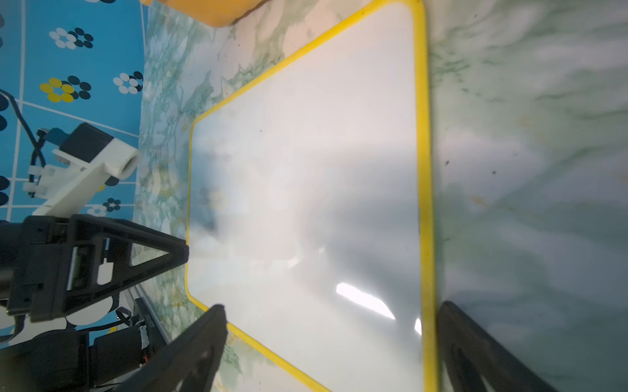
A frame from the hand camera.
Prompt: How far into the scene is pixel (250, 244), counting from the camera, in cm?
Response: Somewhere near 18.5 centimetres.

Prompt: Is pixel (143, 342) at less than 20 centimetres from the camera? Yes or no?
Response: No.

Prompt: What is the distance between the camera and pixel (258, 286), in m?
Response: Estimated at 0.176 metres.

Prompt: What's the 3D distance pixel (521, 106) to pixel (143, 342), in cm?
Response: That's roughly 50.1 centimetres.

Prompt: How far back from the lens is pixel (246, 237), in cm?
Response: Its depth is about 18.8 centimetres.

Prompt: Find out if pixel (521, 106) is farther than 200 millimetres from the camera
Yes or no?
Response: No.

